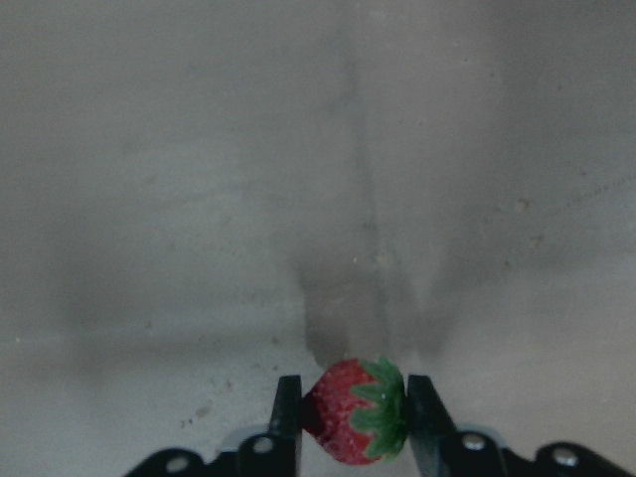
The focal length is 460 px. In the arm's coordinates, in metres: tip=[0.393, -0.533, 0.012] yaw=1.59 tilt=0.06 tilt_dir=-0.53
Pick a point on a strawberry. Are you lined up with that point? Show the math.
Strawberry: at (343, 425)
Going straight down, the gripper lands at: (354, 406)
Gap right in the image ≈ -0.004 m
Gap up in the image ≈ 0.006 m (as if seen from straight overhead; perspective puts the point's pixel below the landing spot)
Image right, in the arm's axes = (cos(yaw), sin(yaw)) = (cos(1.59), sin(1.59)) = (-0.019, 1.000)
Image up, in the arm's axes = (-sin(yaw), cos(yaw)) = (-1.000, -0.019)
Move = gap right * image right + gap up * image up = -0.004 * (-0.019, 1.000) + 0.006 * (-1.000, -0.019) = (-0.006, -0.004) m
Goal = tip + move = (0.393, -0.533) + (-0.006, -0.004) = (0.387, -0.537) m
Length of the move = sqrt((-0.006)^2 + (-0.004)^2) = 0.007 m
Lined up (within 0.02 m)? 0.007 < 0.02, so yes
